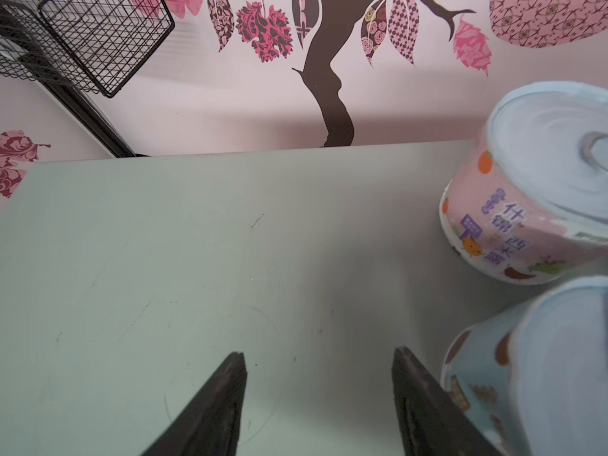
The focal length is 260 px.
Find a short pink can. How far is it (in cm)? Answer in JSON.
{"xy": [548, 205], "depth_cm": 9.7}
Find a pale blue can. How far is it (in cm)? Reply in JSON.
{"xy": [578, 379], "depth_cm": 7.1}
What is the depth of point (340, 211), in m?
0.168
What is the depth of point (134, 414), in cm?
12.2
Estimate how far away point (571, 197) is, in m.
0.098
